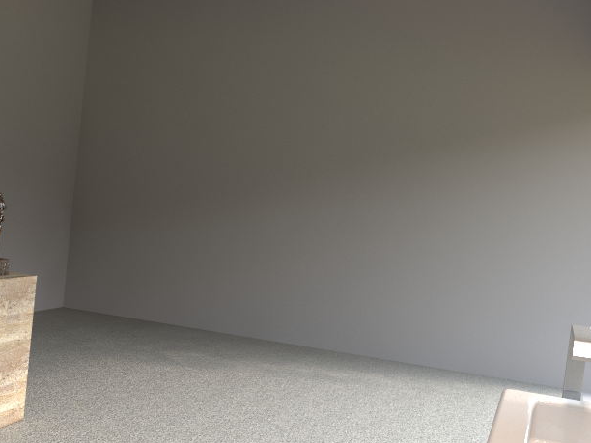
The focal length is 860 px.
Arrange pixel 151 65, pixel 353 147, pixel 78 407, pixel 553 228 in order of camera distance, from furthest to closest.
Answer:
pixel 151 65 → pixel 353 147 → pixel 553 228 → pixel 78 407

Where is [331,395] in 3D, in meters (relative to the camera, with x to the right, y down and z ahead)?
(0.23, 1.08, 5.32)

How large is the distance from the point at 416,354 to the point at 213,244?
1916mm

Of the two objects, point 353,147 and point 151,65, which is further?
point 151,65

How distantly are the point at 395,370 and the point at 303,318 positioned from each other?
3.15 feet

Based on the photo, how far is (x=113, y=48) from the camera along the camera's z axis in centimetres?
749

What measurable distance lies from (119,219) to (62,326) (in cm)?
121

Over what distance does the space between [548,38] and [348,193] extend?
1915mm

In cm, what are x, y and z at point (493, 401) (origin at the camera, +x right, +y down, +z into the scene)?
(132, 120, 568)

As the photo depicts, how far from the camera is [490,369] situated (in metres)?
6.56

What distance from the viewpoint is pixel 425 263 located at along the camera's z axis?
22.0 feet

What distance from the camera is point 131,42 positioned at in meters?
7.44

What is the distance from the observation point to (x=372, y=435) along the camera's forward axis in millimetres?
4476

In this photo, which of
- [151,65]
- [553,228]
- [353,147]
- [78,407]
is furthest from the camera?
[151,65]

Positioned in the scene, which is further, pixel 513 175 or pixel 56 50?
pixel 56 50

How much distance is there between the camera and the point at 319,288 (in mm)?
6949

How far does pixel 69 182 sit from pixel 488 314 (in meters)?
3.74

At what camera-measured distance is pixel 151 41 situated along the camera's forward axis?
7390mm

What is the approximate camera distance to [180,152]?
7.31 metres

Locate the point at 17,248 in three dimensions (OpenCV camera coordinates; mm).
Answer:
(-2239, 219, 6888)

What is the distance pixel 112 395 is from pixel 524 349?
3275 mm

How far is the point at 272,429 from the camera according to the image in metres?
4.38

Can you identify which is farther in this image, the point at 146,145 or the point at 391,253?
the point at 146,145
